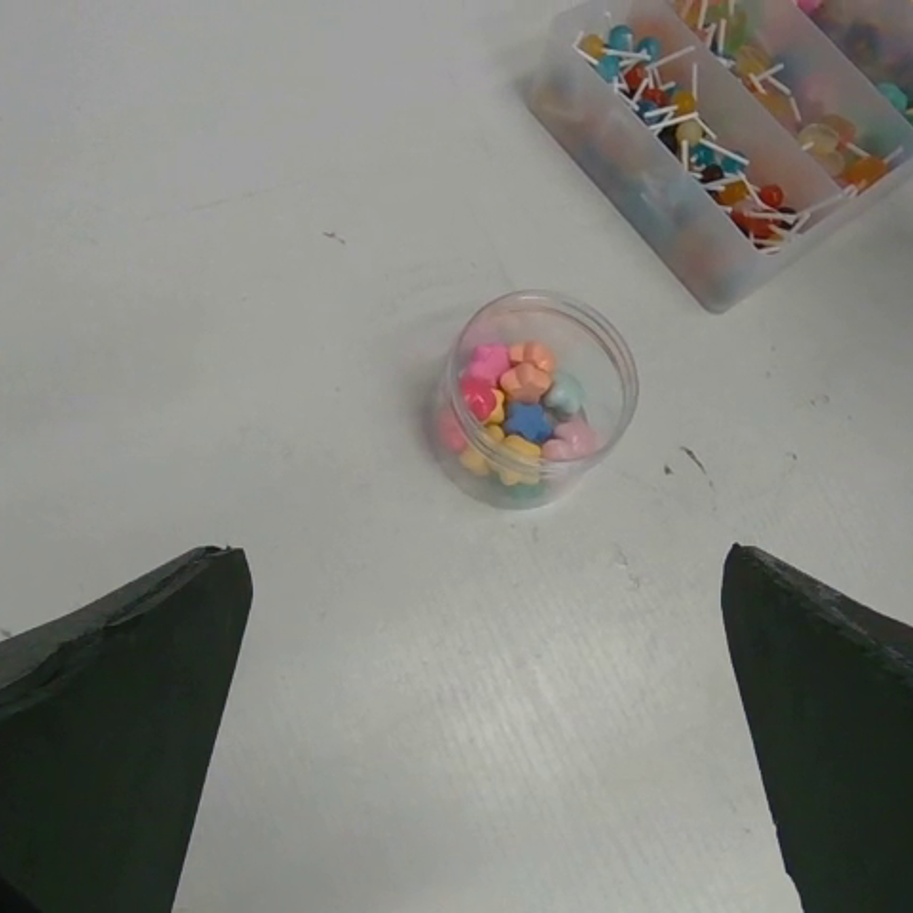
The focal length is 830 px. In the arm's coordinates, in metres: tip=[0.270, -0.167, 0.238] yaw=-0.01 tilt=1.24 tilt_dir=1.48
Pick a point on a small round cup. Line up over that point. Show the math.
Small round cup: at (514, 476)
Going straight down, the gripper lands at: (371, 683)
Error right in the image ≈ 0.054 m
Error up in the image ≈ 0.086 m
Image right, in the arm's axes = (cos(yaw), sin(yaw)) = (cos(-0.01), sin(-0.01)) = (1.000, -0.010)
Image up, in the arm's axes = (-sin(yaw), cos(yaw)) = (0.010, 1.000)
Move = error right × image right + error up × image up = 0.054 × (1.000, -0.010) + 0.086 × (0.010, 1.000) = (0.055, 0.085) m
Goal = tip + move = (0.270, -0.167) + (0.055, 0.085) = (0.325, -0.082) m
Distance to move = √(0.055² + 0.085²) = 0.101 m
Already lined up (within 0.02 m)? 0.101 ≥ 0.02, so no
